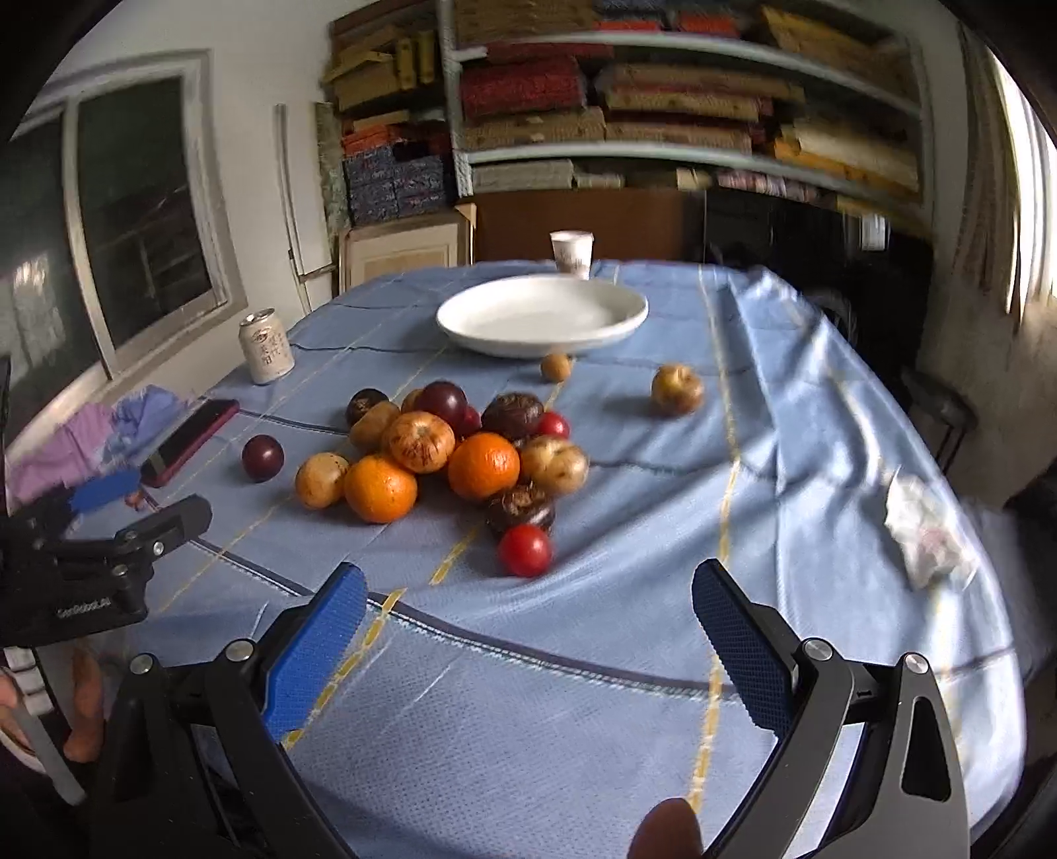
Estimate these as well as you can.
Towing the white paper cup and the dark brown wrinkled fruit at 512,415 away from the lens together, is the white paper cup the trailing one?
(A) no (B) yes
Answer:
A
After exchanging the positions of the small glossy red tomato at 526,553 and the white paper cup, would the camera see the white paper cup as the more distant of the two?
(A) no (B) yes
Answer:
A
